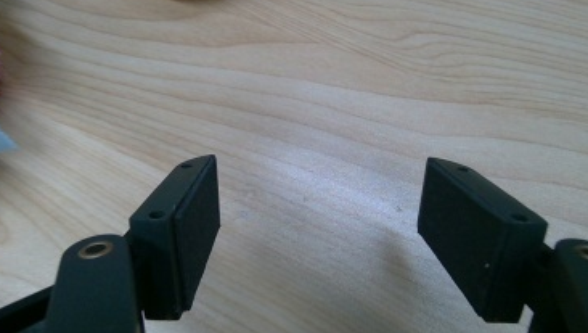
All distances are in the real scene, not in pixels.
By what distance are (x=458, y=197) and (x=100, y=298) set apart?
7.5 cm

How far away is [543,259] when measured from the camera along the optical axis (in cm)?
6.8

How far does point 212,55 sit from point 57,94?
2.83 inches

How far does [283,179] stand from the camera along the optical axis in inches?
5.14

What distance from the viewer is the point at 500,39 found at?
6.11 inches

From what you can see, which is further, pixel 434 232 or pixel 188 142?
pixel 188 142

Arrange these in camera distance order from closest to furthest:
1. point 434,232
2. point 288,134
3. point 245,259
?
point 434,232 → point 245,259 → point 288,134

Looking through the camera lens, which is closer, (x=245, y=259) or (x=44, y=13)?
(x=245, y=259)

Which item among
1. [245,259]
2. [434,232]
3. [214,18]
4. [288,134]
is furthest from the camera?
[214,18]

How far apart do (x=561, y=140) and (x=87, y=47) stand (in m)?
0.209

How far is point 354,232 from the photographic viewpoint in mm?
120

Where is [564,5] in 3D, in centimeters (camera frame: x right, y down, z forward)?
(12.6, -7.5, 16.2)

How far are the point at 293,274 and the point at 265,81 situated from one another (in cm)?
8.2

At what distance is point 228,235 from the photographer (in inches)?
4.81

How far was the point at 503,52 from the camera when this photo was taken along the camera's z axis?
15.2 centimetres

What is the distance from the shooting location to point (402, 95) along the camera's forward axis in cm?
14.4

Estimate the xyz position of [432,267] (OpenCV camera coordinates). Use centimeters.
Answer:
(4.5, 3.3, 11.4)

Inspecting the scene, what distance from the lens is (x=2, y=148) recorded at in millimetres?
126

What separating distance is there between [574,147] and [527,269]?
9.0 centimetres

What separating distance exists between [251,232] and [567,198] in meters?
0.111

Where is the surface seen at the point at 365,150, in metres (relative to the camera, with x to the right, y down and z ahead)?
(0.027, -0.006, 0.134)

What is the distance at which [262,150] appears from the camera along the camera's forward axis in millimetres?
136

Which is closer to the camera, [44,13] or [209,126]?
[209,126]
